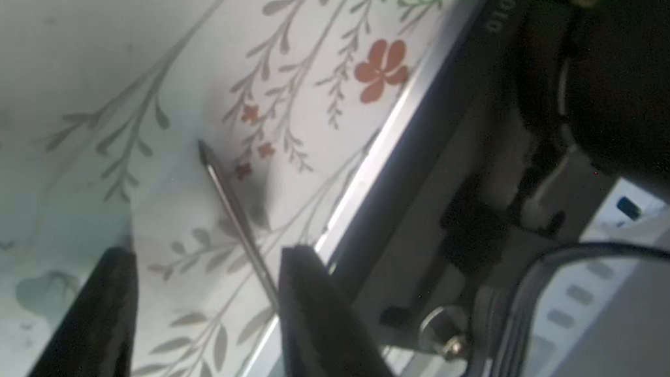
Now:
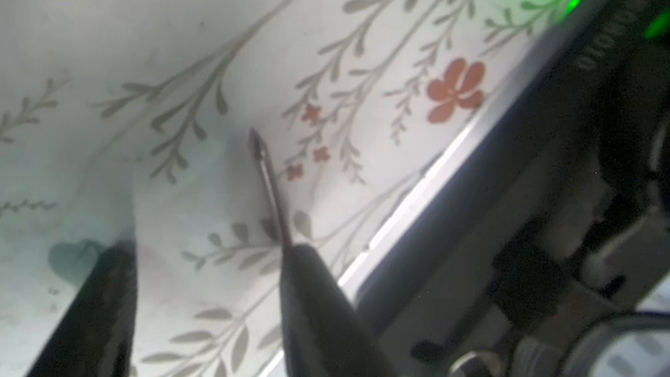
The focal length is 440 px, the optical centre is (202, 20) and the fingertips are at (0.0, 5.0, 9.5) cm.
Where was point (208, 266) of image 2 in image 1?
[175, 274]
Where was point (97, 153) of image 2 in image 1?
[48, 186]
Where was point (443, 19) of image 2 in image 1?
[358, 7]
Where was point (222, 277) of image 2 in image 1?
[191, 282]
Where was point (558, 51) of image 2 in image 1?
[470, 18]
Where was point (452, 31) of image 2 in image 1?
[369, 15]
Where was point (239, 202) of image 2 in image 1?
[195, 209]
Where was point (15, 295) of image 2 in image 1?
out of view
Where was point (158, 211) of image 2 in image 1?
[117, 231]
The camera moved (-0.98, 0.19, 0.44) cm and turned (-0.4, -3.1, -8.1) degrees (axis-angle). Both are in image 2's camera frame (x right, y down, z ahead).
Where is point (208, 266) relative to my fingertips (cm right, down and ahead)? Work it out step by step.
In image 1: (175, 274)
Lens distortion: small
Corrected for the turn = (175, 274) rotated by (0.4, 3.1, 8.1) degrees = (164, 264)
Disparity in x = 164 - 208 = -44 px
Pixels from centre = 164 - 202 = -38 px
Depth = (focal length · move right - pixels from centre · move ahead) / disparity = (440 · (-0.98) - (-38) · 0.44) / (-44) = (-431.2 - (-16.72)) / (-44) = -414.48 / (-44) = 9.4 cm
Right of the camera ≈ 0.1 cm
Down from the camera ≈ 4.9 cm
From the fingertips = (right, down, depth) - fingertips = (0.1, 4.9, 9.4) - (0.0, 5.0, 9.5) = (0.1, -0.1, -0.1) cm
Is that point where the fingertips would close? yes
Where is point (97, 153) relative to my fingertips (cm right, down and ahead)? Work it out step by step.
In image 1: (48, 186)
Lens distortion: small
Corrected for the turn = (48, 186) rotated by (0.4, 3.1, 8.1) degrees = (54, 158)
Disparity in x = 54 - 97 = -43 px
Pixels from centre = 54 - 202 = -148 px
Depth = (focal length · move right - pixels from centre · move ahead) / disparity = (440 · (-0.98) - (-148) · 0.44) / (-43) = (-431.2 - (-65.12)) / (-43) = -366.08 / (-43) = 8.5 cm
Right of the camera ≈ -2.0 cm
Down from the camera ≈ 2.4 cm
From the fingertips = (right, down, depth) - fingertips = (-2.0, 2.4, 8.5) - (0.0, 5.0, 9.5) = (-2.0, -2.6, -1.0) cm
Is that point where the fingertips would close? no
